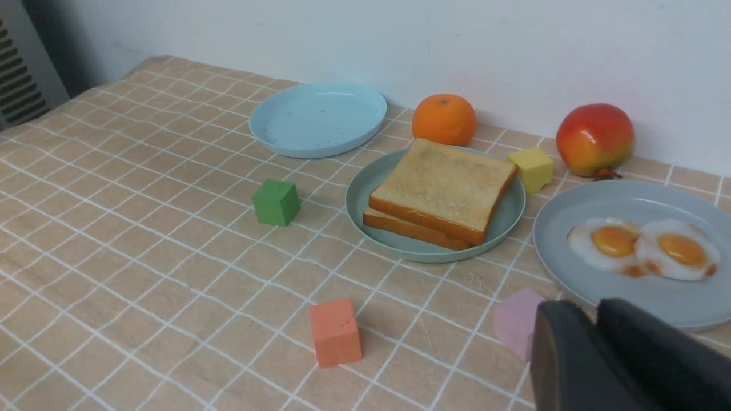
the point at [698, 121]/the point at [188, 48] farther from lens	point at [188, 48]
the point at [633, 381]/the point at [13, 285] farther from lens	point at [13, 285]
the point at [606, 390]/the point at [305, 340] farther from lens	point at [305, 340]
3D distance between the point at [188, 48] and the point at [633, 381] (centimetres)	95.6
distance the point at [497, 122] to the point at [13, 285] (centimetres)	57.0
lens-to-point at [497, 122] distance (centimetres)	66.6
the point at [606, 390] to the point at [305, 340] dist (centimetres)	37.9
